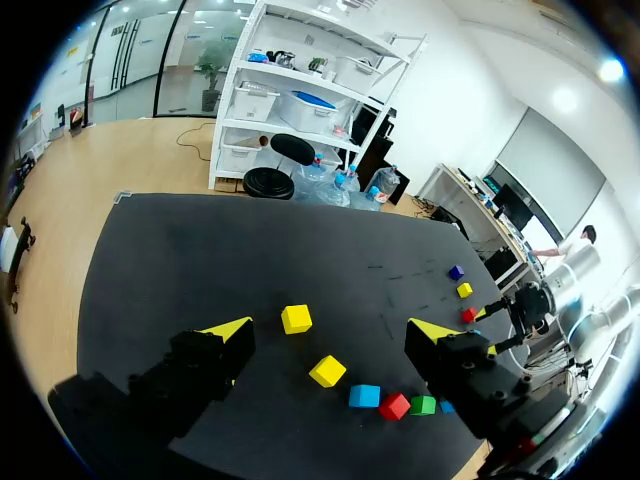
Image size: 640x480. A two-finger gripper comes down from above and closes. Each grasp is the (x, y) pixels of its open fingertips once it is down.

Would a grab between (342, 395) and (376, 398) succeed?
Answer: Yes

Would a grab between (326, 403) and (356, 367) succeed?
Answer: No

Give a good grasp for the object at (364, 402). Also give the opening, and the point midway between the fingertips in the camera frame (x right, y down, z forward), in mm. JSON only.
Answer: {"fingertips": [[358, 416], [361, 378]], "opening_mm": 58, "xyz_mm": [41, 206, 227]}

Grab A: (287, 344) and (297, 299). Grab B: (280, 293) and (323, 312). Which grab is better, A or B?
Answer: A

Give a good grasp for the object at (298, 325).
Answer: [[271, 310], [316, 332]]

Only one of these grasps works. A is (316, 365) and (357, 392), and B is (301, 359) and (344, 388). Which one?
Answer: B

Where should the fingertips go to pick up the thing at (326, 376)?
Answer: [[309, 359], [338, 385]]

